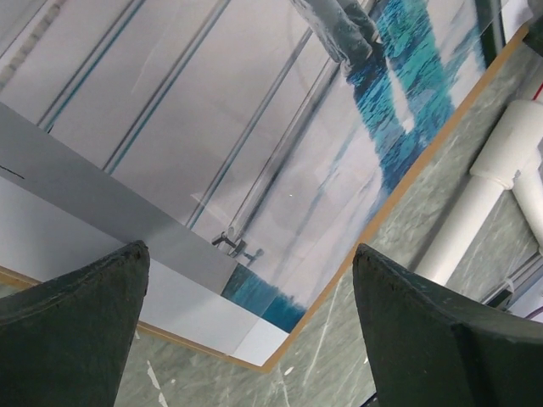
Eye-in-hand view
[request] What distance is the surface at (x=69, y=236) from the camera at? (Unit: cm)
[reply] 13.2 cm
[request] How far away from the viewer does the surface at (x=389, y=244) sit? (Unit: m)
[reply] 0.280 m
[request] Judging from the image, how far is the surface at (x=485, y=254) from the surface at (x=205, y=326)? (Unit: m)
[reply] 0.358 m
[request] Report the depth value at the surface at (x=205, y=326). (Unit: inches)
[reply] 7.5 in
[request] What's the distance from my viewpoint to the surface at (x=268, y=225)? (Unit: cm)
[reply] 19.0 cm
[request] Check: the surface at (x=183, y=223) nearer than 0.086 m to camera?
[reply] no
